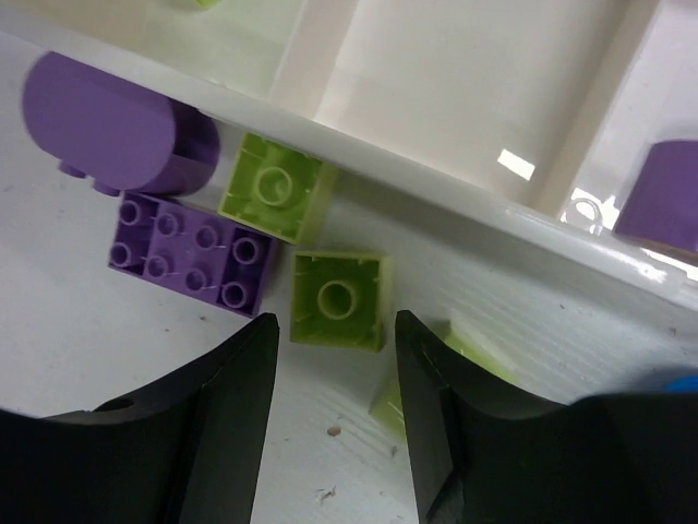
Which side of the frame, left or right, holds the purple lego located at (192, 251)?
left
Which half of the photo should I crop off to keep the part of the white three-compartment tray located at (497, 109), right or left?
left
